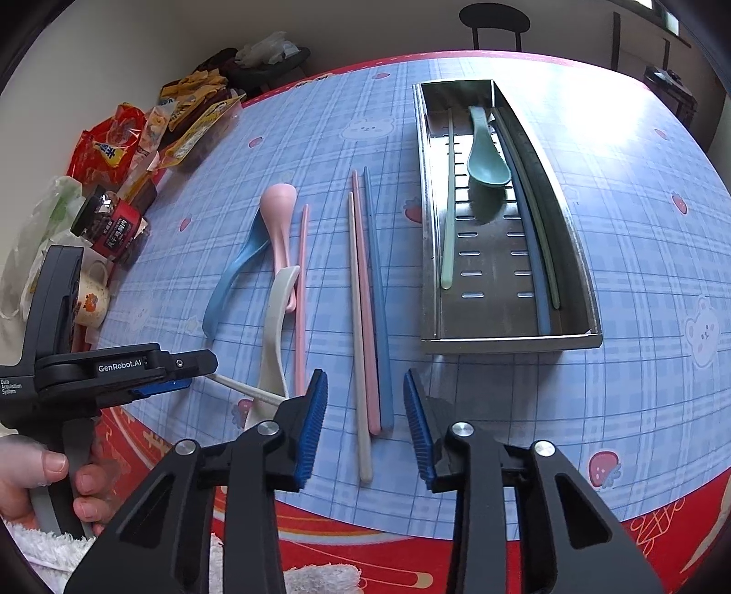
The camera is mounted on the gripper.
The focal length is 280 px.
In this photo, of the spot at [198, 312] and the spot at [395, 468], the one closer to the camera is the spot at [395, 468].
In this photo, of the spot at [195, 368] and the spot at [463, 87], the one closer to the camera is the spot at [195, 368].
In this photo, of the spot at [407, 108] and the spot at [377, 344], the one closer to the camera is the spot at [377, 344].
